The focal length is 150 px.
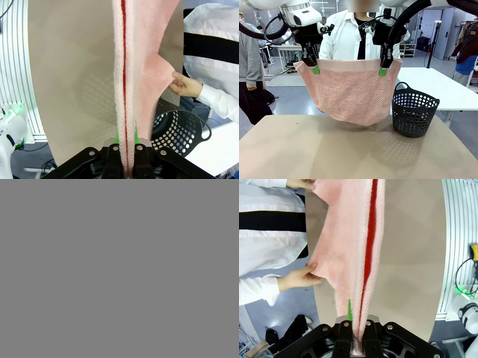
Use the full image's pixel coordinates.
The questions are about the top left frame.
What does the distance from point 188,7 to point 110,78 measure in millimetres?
1442

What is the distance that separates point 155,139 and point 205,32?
0.482 m

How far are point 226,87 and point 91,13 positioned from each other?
53.4 centimetres

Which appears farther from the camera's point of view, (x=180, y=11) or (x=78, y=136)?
(x=78, y=136)

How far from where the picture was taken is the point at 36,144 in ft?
5.240

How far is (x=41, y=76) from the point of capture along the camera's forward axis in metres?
0.490

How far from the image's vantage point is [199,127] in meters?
0.443

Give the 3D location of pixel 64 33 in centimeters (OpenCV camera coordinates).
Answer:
(-19.1, -19.1, 46.3)

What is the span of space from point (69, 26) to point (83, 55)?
0.382 ft

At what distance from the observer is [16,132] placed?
1.834ft

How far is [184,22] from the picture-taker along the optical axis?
1.755 ft

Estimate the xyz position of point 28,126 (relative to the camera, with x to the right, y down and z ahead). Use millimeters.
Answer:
(-477, 191, 666)

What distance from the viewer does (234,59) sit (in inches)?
13.45

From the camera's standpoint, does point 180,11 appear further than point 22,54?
No

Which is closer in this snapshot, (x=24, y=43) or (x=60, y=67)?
(x=60, y=67)

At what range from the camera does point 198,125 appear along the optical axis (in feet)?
1.438

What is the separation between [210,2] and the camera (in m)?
1.372
